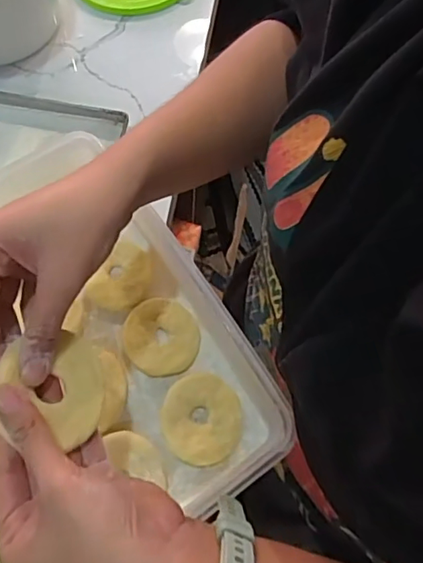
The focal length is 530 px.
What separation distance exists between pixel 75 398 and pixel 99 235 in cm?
9.2

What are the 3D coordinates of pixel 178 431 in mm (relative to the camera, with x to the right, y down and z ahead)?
(-26, 101, 404)

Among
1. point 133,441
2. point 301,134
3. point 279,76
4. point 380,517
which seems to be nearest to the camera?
point 380,517

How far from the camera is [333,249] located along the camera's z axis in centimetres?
24.3

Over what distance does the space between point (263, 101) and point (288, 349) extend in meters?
0.161

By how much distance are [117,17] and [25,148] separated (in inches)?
7.89

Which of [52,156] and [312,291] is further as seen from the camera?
[52,156]

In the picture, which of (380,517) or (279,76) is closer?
(380,517)

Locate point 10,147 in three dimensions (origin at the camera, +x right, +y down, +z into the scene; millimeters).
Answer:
(-204, -135, 505)

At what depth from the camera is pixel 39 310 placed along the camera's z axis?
28.4 centimetres

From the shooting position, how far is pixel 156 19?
0.571 meters

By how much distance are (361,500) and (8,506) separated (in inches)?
6.81

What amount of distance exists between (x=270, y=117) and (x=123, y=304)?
0.613ft

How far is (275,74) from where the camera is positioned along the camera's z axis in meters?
0.337

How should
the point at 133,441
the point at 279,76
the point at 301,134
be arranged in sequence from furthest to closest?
the point at 133,441 → the point at 279,76 → the point at 301,134

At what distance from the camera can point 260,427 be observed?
418 mm

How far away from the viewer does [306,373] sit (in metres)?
0.257

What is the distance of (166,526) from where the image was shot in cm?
28.4

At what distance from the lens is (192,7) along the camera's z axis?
578 mm

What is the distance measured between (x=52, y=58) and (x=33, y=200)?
34.0 centimetres

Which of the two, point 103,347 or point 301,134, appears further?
point 103,347

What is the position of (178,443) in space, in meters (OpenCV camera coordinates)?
(-0.026, 0.109, 0.402)

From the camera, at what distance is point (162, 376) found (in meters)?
0.420
